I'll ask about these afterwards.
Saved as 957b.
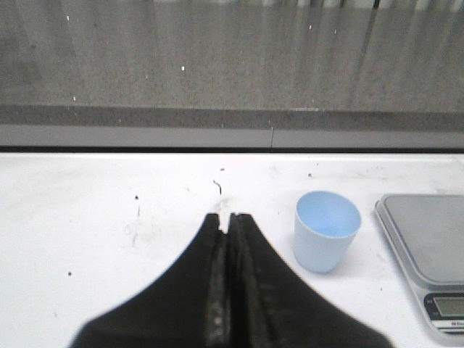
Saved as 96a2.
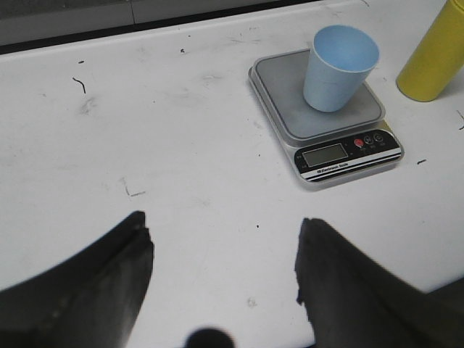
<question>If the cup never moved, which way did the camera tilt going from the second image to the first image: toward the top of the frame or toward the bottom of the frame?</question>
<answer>toward the top of the frame</answer>
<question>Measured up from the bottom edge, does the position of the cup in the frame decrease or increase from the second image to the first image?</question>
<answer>decrease</answer>
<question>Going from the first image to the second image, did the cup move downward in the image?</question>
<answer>no</answer>
